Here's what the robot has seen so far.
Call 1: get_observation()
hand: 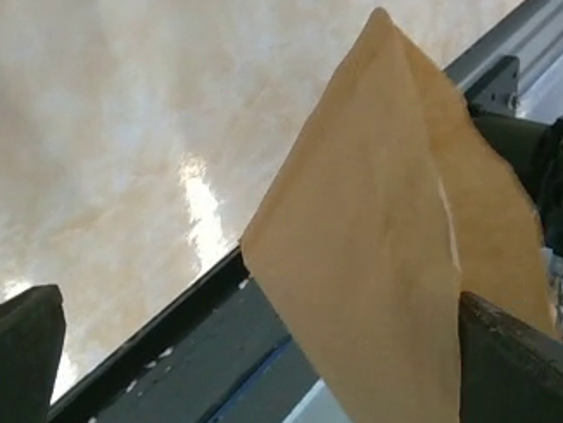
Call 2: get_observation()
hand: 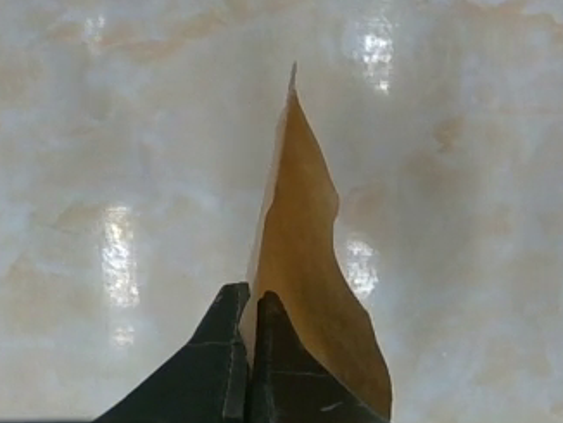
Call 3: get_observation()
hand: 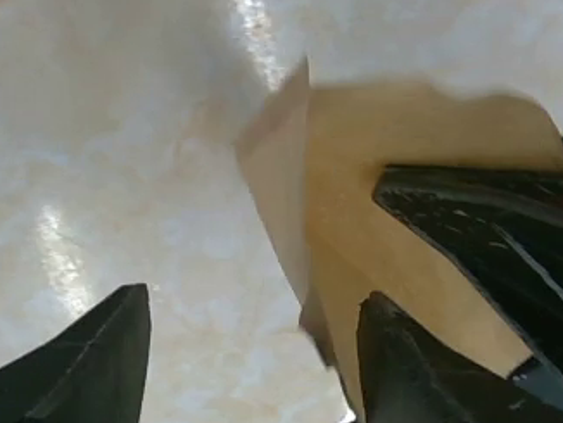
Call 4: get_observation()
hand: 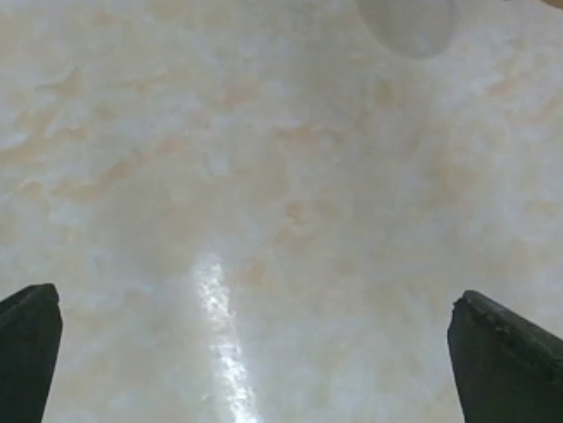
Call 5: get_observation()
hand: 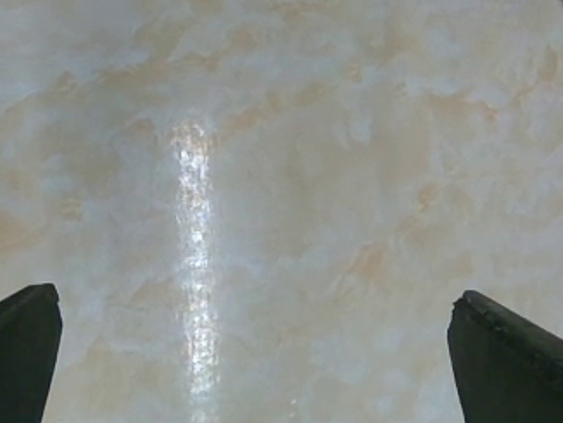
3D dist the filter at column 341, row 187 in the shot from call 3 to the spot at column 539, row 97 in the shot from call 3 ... 22.2cm
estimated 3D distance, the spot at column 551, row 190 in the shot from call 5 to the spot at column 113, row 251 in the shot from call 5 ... 26.4cm
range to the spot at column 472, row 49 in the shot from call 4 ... 51.2cm
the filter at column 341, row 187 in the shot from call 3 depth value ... 17.9cm
